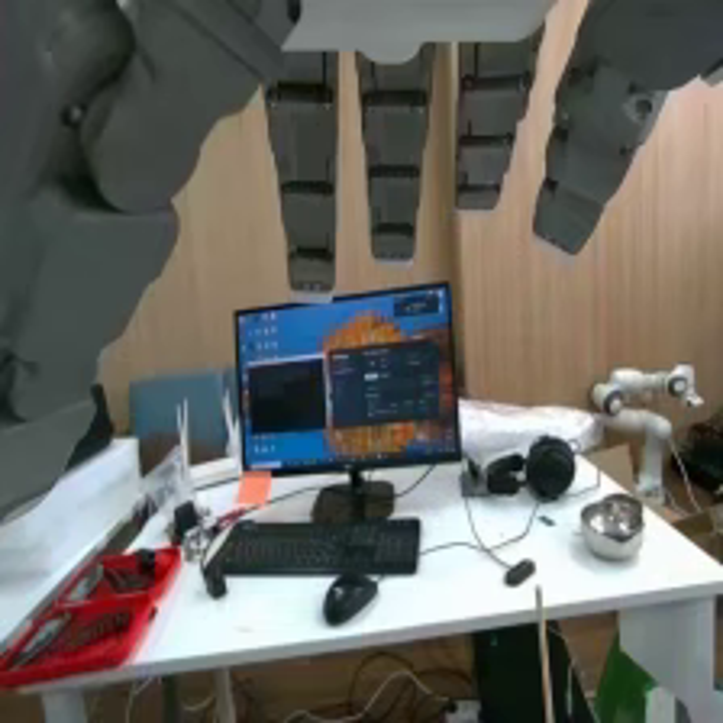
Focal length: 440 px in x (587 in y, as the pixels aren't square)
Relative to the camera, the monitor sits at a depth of 1.087 metres.
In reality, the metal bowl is 0.107 metres wide.
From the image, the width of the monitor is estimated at 0.534 metres.
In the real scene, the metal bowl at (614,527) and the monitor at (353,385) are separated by 0.592 metres, point to point.
